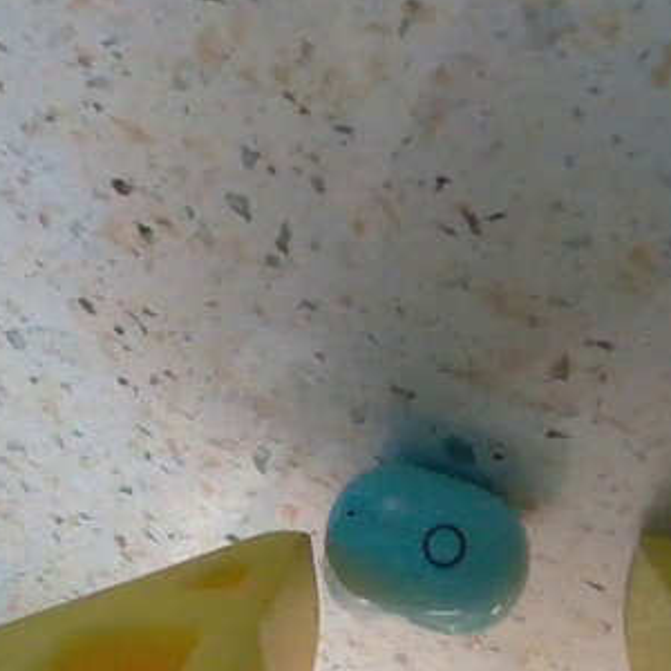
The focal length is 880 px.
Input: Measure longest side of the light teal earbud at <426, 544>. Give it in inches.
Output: 0.8 inches.
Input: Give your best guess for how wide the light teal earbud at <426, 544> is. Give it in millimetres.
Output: 14 millimetres.
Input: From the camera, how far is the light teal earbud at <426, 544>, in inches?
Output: 3.3 inches.
